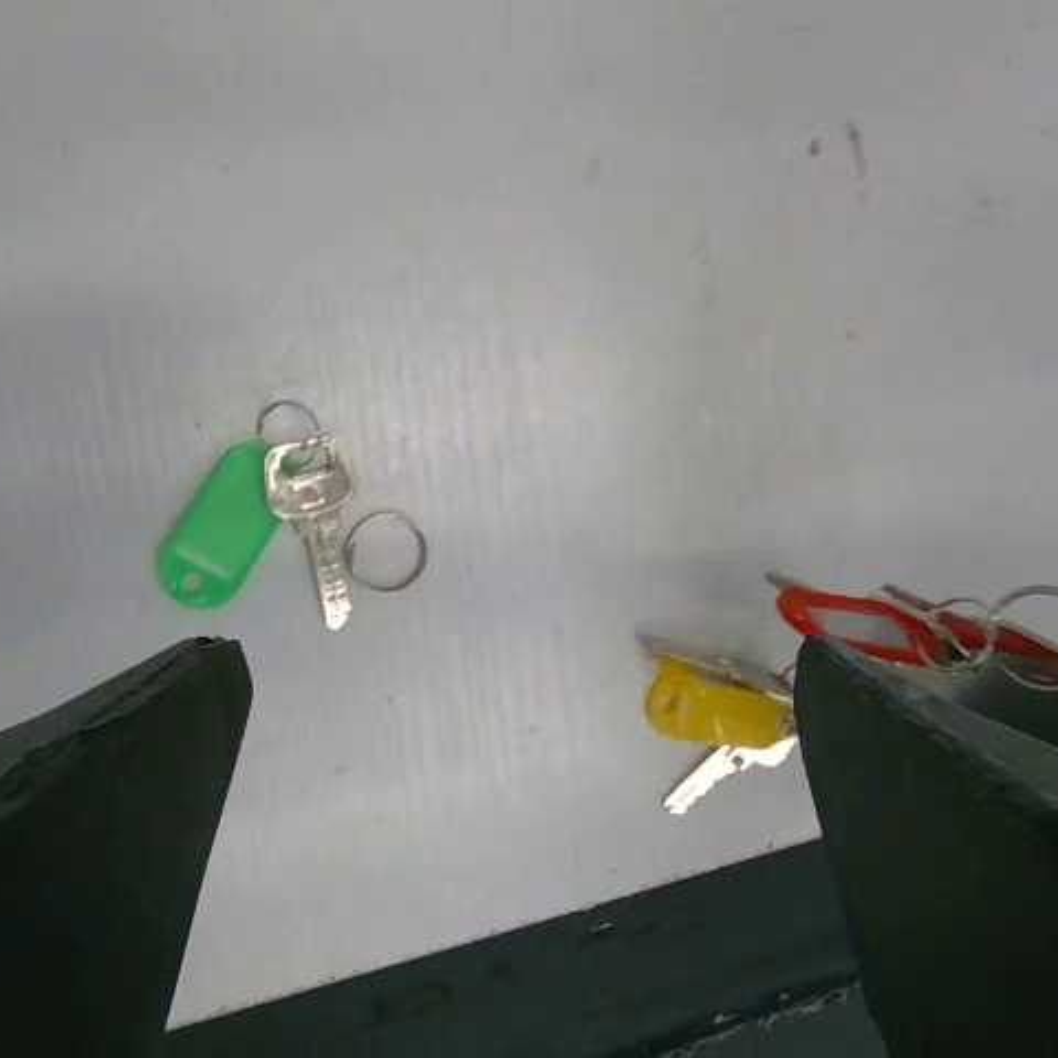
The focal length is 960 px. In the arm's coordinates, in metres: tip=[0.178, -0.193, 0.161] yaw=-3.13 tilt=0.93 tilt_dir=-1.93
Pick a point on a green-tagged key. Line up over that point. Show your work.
Green-tagged key: pixel (210, 552)
Going straight down, the gripper lands at: (313, 588)
Gap right in the picture ≈ -0.028 m
Gap up in the picture ≈ 0.011 m
Picture right, in the arm's axes = (cos(yaw), sin(yaw)) = (cos(-3.13), sin(-3.13)) = (-1.000, -0.012)
Picture up, in the arm's axes = (-sin(yaw), cos(yaw)) = (0.012, -1.000)
Move = gap right * picture right + gap up * picture up = -0.028 * (-1.000, -0.012) + 0.011 * (0.012, -1.000) = (0.028, -0.011) m
Goal = tip + move = (0.178, -0.193) + (0.028, -0.011) = (0.206, -0.204) m
Distance to move = sqrt(0.028^2 + (-0.011)^2) = 0.030 m
Lined up to begin with (within 0.02 m)? 0.030 >= 0.02, so no
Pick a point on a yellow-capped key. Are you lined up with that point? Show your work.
Yellow-capped key: pixel (708, 710)
Going straight down, the gripper lands at: (313, 588)
Gap right in the picture ≈ 0.121 m
Gap up in the picture ≈ -0.041 m
Picture right, in the arm's axes = (cos(yaw), sin(yaw)) = (cos(-3.13), sin(-3.13)) = (-1.000, -0.012)
Picture up, in the arm's axes = (-sin(yaw), cos(yaw)) = (0.012, -1.000)
Move = gap right * picture right + gap up * picture up = 0.121 * (-1.000, -0.012) + (-0.041) * (0.012, -1.000) = (-0.121, 0.040) m
Goal = tip + move = (0.178, -0.193) + (-0.121, 0.040) = (0.057, -0.153) m
Distance to move = sqrt((-0.121)^2 + 0.040^2) = 0.127 m
Lined up (within 0.02 m)? 0.127 >= 0.02, so no
